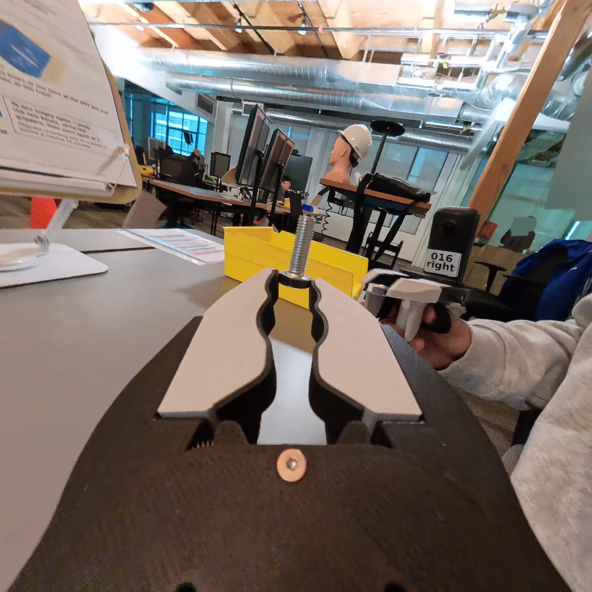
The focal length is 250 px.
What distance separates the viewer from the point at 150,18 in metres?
4.411

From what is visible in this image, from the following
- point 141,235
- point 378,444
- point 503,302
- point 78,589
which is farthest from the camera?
point 503,302

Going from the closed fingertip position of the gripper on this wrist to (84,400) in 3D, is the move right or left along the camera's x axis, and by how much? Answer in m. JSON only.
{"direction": "left", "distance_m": 0.177}

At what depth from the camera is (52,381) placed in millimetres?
218

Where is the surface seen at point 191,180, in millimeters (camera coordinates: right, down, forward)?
(-1464, -1610, 3464)

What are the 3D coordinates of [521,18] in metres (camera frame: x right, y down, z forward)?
(1.796, -2.203, 1.975)

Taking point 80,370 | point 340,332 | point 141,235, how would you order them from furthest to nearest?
point 141,235 > point 80,370 > point 340,332

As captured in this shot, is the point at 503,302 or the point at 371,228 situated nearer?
the point at 503,302

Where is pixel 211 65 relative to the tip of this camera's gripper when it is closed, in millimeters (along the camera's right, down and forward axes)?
(-1643, -4496, 4717)

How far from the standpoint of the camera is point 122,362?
257 mm

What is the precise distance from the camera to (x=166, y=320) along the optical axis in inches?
13.59

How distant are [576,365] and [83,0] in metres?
6.111

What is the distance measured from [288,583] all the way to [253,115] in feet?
4.300

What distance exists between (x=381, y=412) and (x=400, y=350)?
0.025 meters

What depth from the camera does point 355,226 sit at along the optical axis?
5.911 feet

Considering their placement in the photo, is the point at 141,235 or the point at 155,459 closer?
the point at 155,459

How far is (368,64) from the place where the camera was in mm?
3923

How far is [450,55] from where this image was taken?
335.2cm

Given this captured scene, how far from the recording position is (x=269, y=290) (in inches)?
4.49

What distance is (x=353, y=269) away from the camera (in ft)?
2.041

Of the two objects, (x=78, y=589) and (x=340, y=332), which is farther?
(x=340, y=332)

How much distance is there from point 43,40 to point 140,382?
0.524 meters

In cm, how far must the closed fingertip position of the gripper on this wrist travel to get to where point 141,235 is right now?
69.1

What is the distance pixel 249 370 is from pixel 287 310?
1.289ft

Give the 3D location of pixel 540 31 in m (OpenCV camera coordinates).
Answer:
(2.522, -2.726, 2.560)

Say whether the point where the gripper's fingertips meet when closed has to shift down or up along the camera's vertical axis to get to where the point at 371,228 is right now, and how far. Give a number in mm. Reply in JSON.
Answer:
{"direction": "up", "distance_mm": 1121}

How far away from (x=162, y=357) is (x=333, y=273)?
1.245 feet
